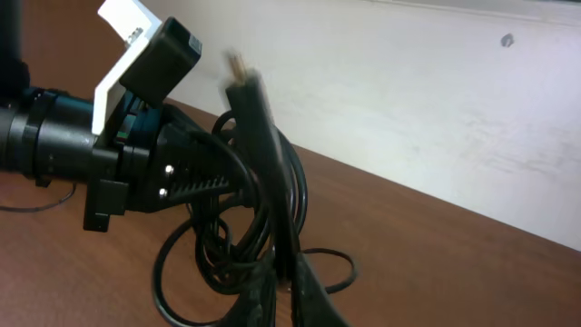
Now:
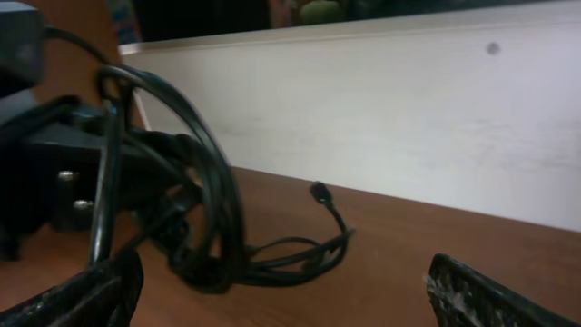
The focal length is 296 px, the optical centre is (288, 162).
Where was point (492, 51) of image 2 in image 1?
[505, 43]
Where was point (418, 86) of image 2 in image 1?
[424, 66]
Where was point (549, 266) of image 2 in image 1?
[503, 261]
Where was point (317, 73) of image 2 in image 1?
[323, 31]
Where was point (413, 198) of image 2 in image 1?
[391, 179]
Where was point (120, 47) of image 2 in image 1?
out of view
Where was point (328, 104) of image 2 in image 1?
[327, 67]
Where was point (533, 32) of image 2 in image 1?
[552, 30]
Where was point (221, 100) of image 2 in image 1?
[215, 42]
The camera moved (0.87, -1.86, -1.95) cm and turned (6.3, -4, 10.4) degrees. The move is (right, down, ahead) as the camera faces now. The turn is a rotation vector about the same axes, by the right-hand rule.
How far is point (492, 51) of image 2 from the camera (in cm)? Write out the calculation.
Match in image 1: (505, 43)
Lens distortion: small
Without the rotation = (505, 43) rotated by (-6.3, 4, -10.4) degrees = (505, 35)
Disparity in y = 35 - 51 = -16 px
Pixels from centre = 35 - 162 = -127 px
Depth = (focal length * move down - pixels from centre * move ahead) / disparity = (296 * (-1.86) - (-127) * (-1.95)) / (-16) = (-550.56 - 247.65) / (-16) = -798.21 / (-16) = 49.9 cm
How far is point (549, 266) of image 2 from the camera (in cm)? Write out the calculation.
Match in image 1: (503, 261)
Lens distortion: small
Without the rotation = (503, 261) rotated by (-6.3, 4, -10.4) degrees = (565, 258)
Disparity in x = 565 - 549 = 16 px
Pixels from centre = 565 - 288 = 277 px
Depth = (focal length * move right - pixels from centre * move ahead) / disparity = (296 * 0.87 - 277 * (-1.95)) / 16 = (257.52 - (-540.15)) / 16 = 797.67 / 16 = 49.9 cm
